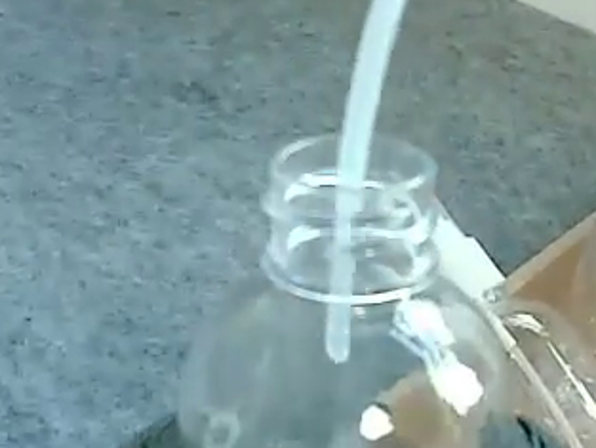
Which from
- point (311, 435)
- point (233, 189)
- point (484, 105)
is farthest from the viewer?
point (484, 105)

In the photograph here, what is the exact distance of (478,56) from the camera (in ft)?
1.48

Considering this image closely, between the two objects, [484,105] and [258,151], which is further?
[484,105]

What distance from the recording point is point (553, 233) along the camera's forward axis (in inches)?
13.88

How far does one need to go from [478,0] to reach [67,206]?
0.27 meters

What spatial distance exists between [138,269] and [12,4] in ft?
0.65

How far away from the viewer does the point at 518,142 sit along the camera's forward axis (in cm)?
39.9

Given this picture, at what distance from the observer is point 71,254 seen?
328 mm

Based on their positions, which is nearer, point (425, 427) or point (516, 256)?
point (425, 427)

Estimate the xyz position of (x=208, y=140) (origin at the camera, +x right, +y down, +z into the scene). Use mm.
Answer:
(-39, -36, 384)

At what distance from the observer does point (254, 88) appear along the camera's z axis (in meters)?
0.41

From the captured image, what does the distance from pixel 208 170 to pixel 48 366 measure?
0.372 feet

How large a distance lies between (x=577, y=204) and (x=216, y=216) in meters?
0.16

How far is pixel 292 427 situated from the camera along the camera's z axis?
104mm

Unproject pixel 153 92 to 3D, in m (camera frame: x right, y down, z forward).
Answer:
(-0.066, -0.060, 0.406)

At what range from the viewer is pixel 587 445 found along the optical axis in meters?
0.22

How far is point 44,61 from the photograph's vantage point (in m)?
0.42
